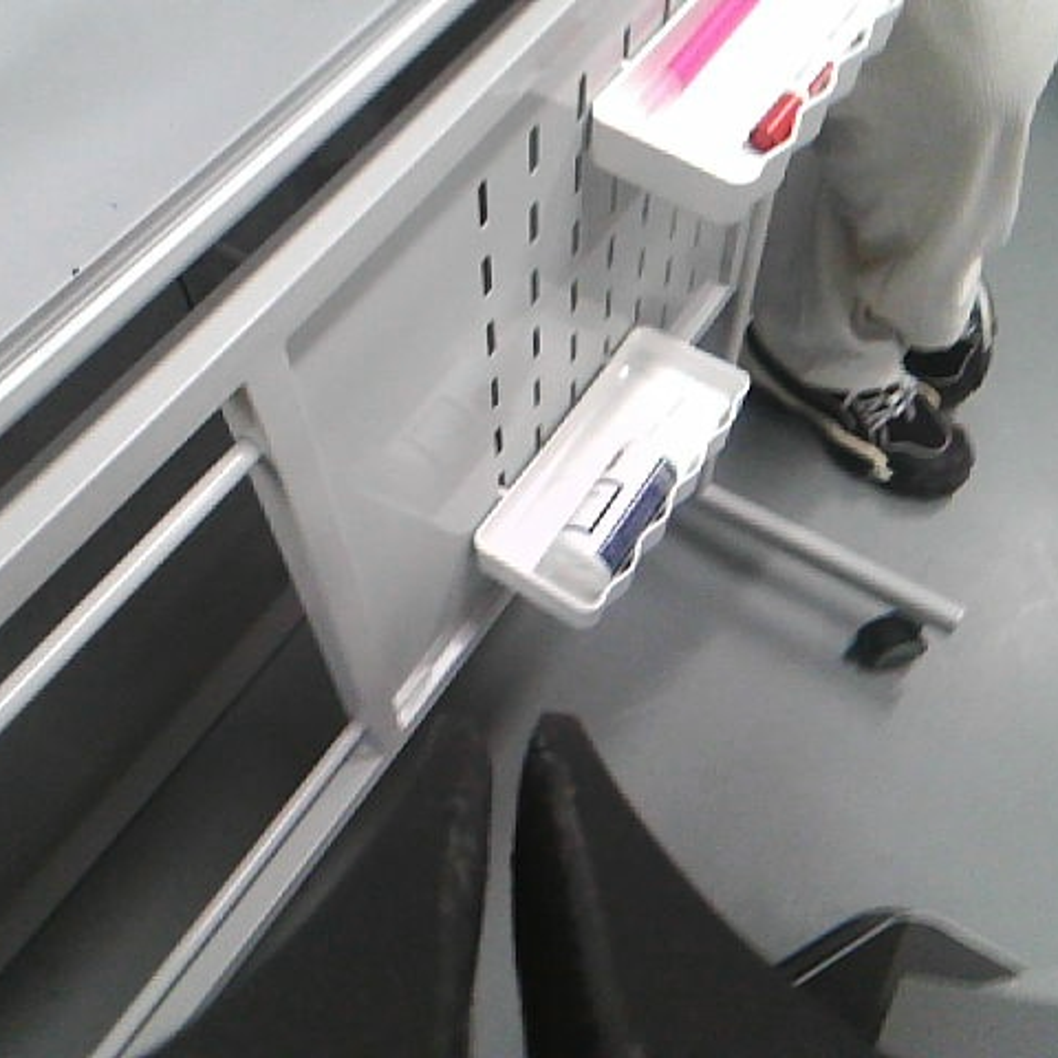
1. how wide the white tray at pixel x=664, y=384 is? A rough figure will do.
3 inches
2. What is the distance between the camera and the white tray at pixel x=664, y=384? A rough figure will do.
28 inches
